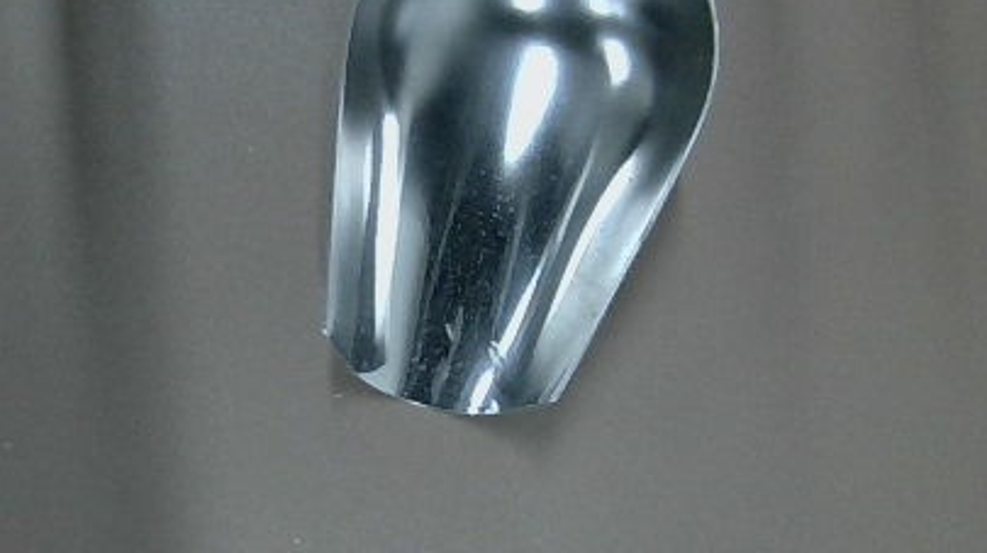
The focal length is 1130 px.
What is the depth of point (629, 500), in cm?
33.6
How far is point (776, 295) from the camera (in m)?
0.336
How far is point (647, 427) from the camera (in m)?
0.336
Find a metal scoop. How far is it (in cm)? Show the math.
Position in the image: (527, 86)
Opposite edges: (347, 75), (697, 125)
Span in pixels = √((697 - 347)² + (125 - 75)²) = 354 px
Physical span ≈ 9.4 cm
Distance from the camera = focal length · physical span / span in pixels = 1130 · 9.4 / 354 = 30.0 cm
